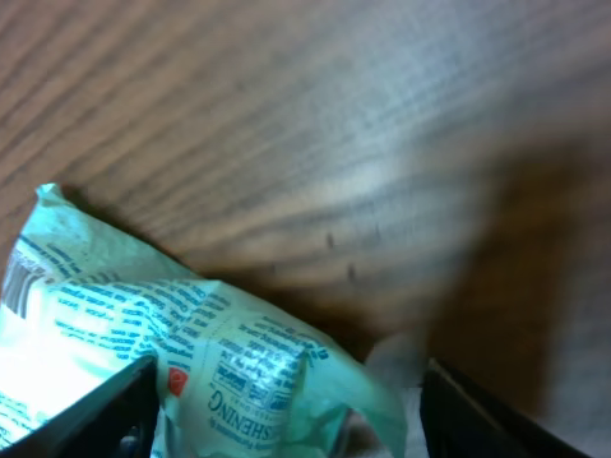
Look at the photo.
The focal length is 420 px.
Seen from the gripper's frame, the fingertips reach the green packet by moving 4 cm left, 1 cm up and 1 cm forward.
